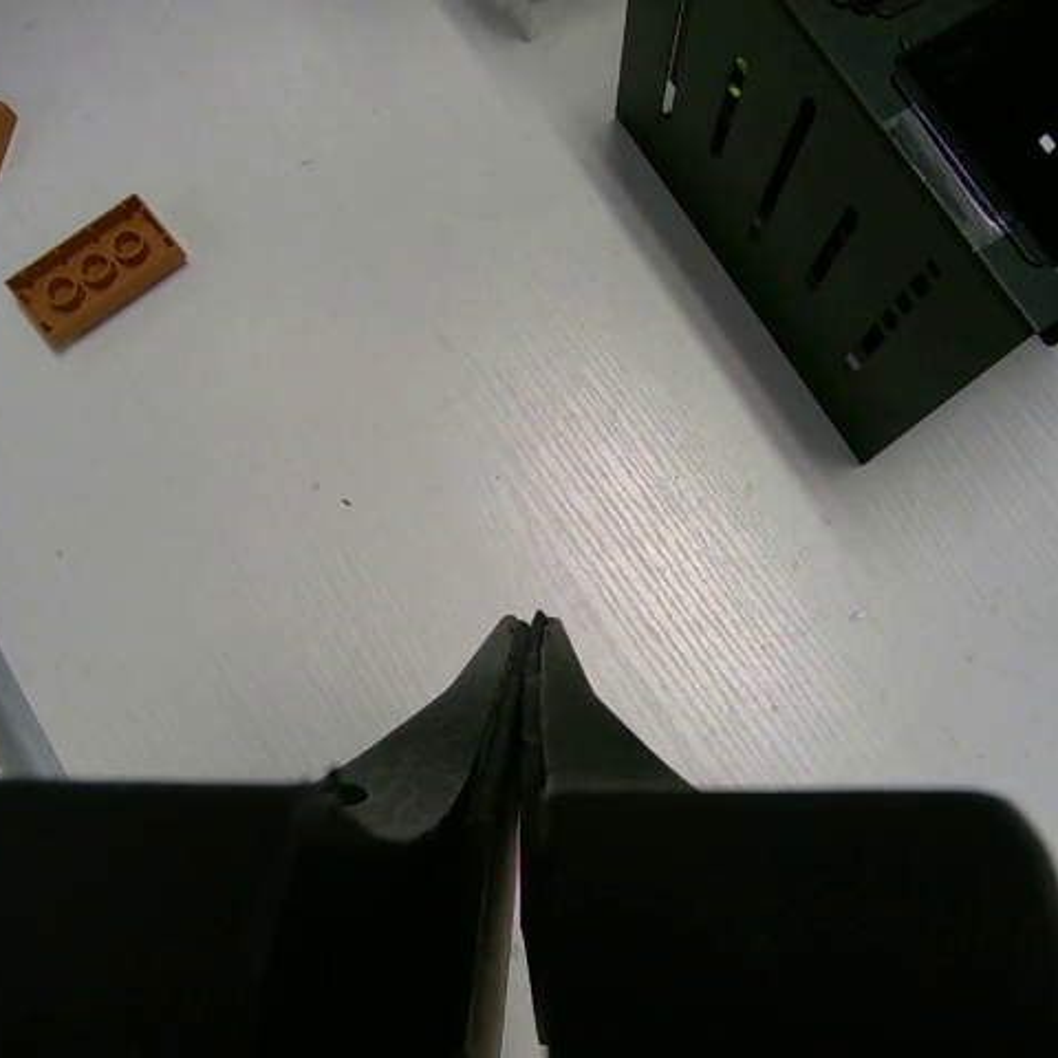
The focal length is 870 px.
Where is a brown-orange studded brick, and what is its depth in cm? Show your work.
Position in the image: (122, 252)
Edges: (29, 318), (162, 227)
Apparent size = sqrt((162 - 29)**2 + (318 - 227)**2) = 161 px
Real size ~ 6.5 cm
Distance from the camera = focal length * real size / apparent size = 870 * 6.5 / 161 = 35.1 cm
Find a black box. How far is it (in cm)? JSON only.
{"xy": [931, 186], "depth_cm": 23.1}
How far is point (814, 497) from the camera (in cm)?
34.8
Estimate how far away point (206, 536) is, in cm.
33.8
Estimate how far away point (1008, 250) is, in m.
0.23
